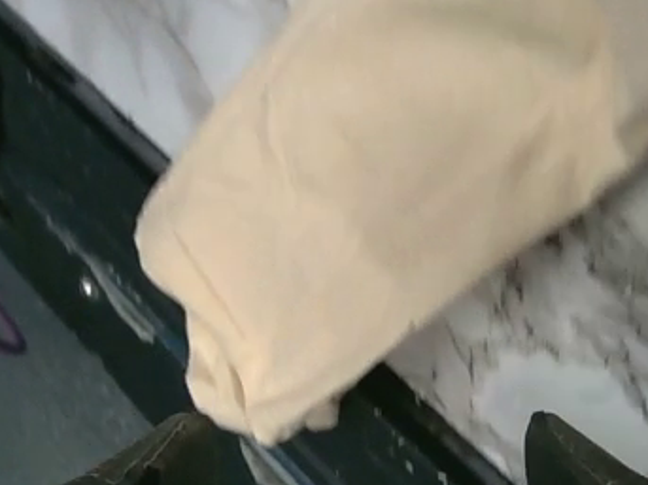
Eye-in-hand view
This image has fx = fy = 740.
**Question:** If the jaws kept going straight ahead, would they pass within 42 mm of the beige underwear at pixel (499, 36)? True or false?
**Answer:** False.

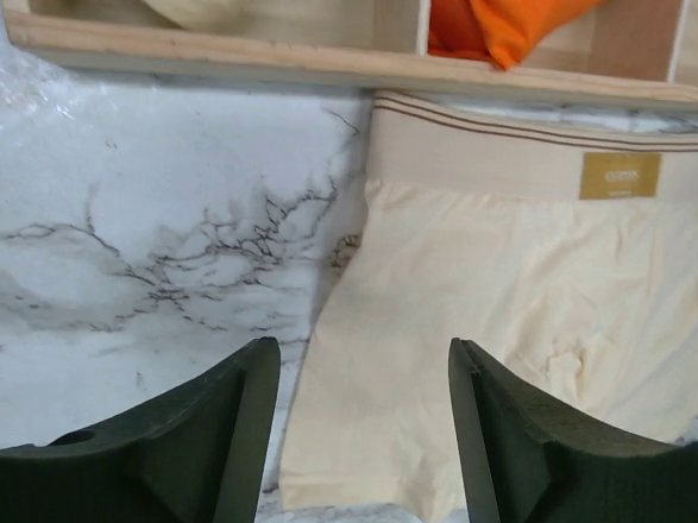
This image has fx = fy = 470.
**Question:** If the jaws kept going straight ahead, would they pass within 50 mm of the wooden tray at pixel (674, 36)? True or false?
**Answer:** False.

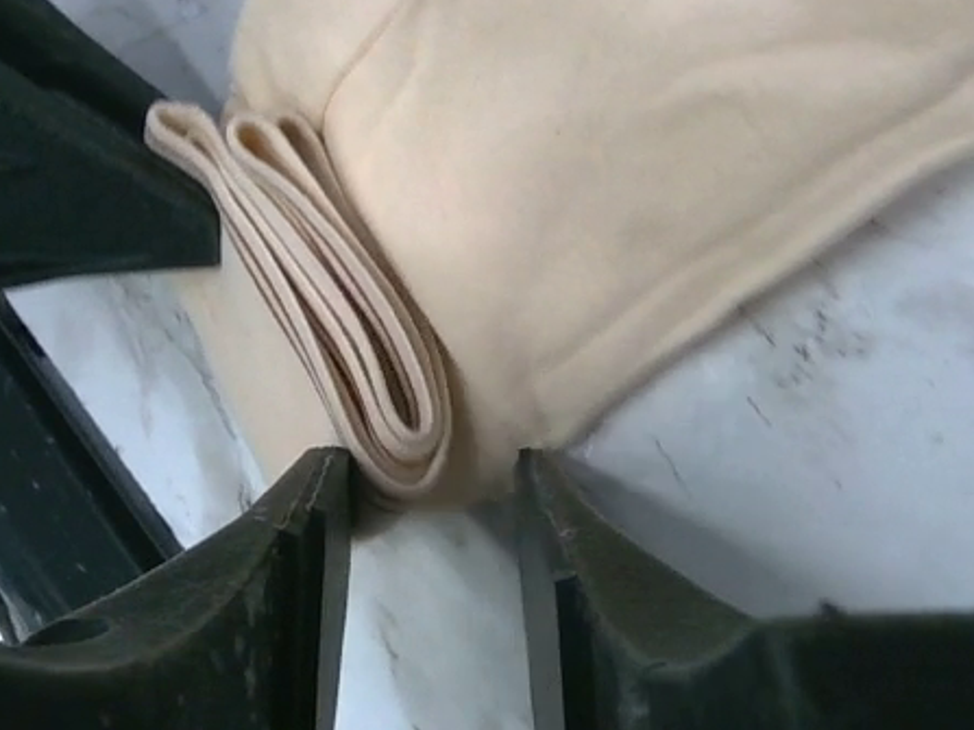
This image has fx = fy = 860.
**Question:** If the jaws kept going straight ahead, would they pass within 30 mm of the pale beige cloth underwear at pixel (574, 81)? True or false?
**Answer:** False.

